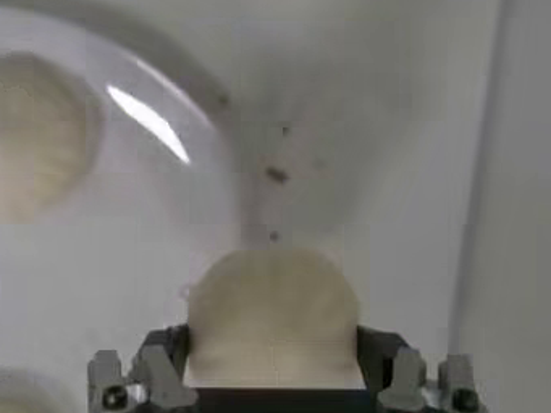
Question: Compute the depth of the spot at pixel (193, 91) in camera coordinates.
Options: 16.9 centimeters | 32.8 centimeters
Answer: 32.8 centimeters

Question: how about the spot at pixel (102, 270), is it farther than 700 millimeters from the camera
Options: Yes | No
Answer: No

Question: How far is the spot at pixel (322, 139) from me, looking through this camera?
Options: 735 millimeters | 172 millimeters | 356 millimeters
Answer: 356 millimeters

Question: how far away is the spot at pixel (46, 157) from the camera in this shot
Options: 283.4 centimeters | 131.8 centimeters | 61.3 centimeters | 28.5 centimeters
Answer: 28.5 centimeters

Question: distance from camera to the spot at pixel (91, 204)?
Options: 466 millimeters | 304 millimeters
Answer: 304 millimeters

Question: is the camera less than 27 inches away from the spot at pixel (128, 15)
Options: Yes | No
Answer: Yes

